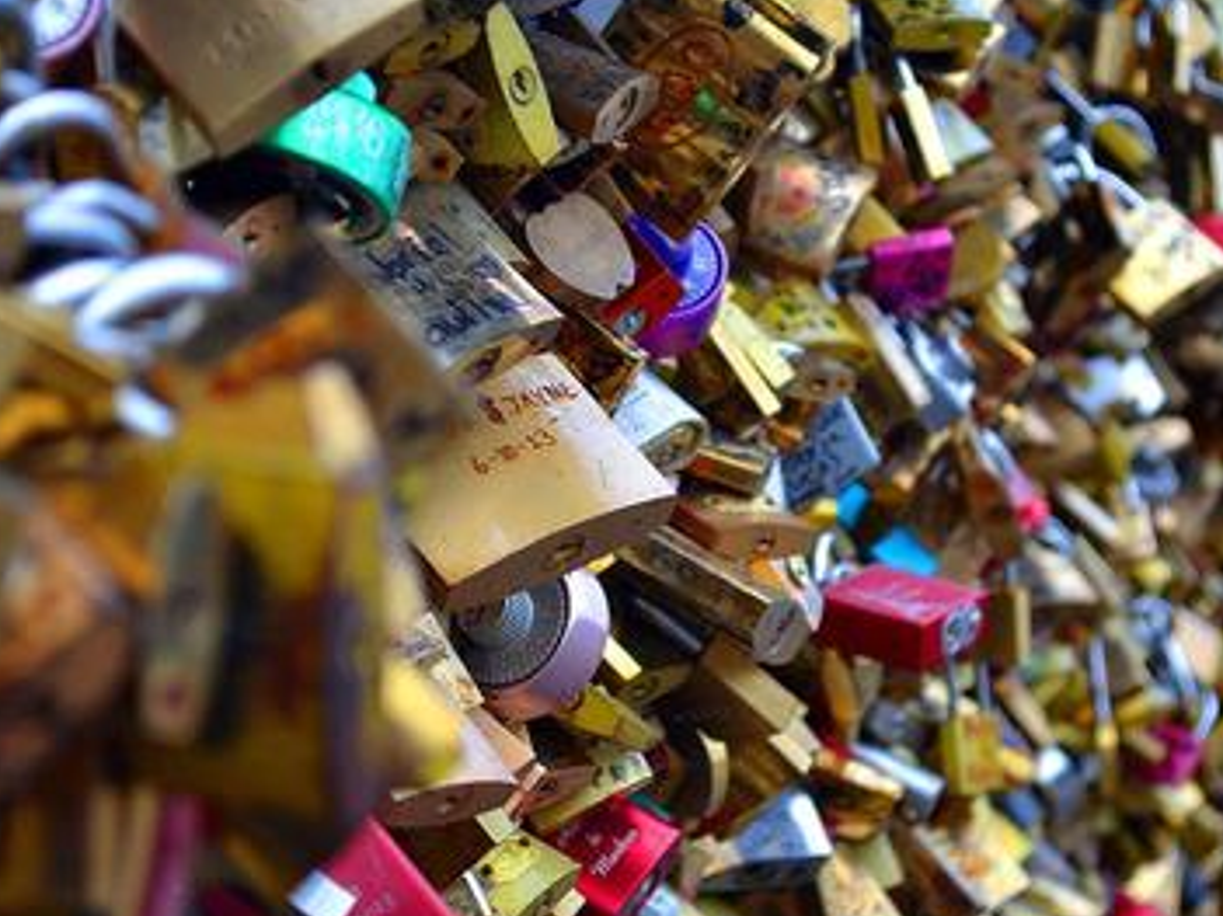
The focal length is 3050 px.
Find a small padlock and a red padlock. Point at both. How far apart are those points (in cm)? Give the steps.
Small padlock: at (458, 283), depth ≈ 55.5 cm
Red padlock: at (900, 618), depth ≈ 71.1 cm
Difference across the image ≈ 11.8 cm
Depth difference = 71.1 − 55.5 = 15.6 cm
Straight-line distance = √(difference across the image² + depth difference²) = √(11.8² + 15.6²) = 19.6 cm
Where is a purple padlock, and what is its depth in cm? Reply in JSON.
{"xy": [695, 280], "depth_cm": 63.8}
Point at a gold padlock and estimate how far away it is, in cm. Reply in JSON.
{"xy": [520, 485], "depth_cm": 55.8}
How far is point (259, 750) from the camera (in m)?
0.36
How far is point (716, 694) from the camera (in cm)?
67.9
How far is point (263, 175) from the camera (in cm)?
52.1
